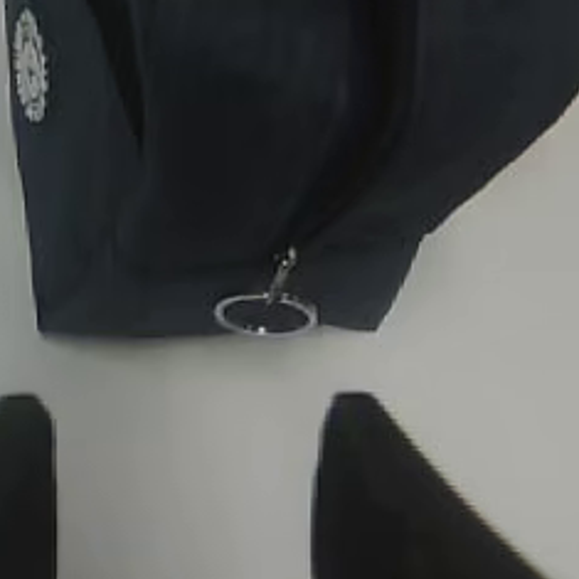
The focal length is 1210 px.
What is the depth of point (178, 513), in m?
0.402
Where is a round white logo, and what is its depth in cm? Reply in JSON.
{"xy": [30, 67], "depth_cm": 38.7}
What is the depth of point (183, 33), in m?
0.269
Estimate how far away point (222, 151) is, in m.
0.290
